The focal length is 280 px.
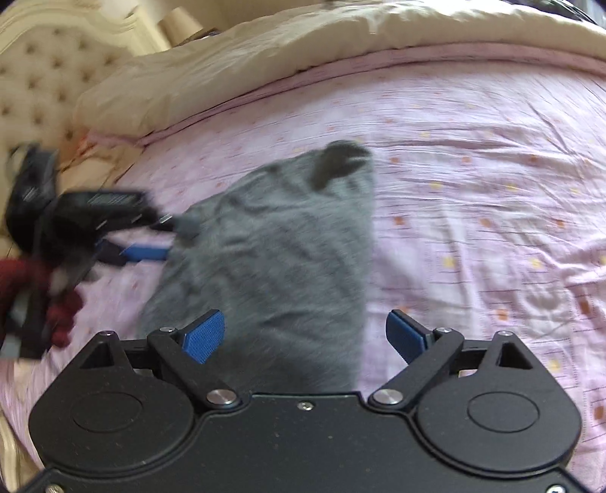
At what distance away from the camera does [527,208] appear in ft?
0.674

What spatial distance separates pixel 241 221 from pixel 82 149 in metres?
0.891

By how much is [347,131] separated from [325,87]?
0.623 ft

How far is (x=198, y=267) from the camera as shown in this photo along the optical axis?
27.5cm

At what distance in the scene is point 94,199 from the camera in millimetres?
165

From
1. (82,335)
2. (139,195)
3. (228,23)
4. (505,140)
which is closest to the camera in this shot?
(139,195)

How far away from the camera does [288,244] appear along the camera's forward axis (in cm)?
25.1

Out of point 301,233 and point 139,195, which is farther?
point 301,233

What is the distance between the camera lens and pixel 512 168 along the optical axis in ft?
0.752

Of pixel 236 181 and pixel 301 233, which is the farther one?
pixel 236 181

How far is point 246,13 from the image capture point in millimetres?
1569

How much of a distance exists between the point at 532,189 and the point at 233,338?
1.024 feet

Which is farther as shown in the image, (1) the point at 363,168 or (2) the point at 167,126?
(2) the point at 167,126

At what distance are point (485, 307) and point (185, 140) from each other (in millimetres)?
636

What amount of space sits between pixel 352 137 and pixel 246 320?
25.3 cm

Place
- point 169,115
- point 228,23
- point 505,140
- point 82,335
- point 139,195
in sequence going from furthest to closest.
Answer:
point 228,23, point 169,115, point 82,335, point 505,140, point 139,195

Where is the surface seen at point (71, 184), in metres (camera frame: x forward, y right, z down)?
(0.572, -0.659, -0.183)

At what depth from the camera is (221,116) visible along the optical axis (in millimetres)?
560

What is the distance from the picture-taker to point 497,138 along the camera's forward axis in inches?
9.75

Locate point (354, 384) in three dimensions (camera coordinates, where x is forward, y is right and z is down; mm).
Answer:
(170, 31, 89)

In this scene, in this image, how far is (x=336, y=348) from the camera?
0.185 meters

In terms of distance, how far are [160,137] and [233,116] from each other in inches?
10.43

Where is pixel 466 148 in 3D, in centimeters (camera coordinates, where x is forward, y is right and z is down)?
(26.3, 17.7, -11.2)
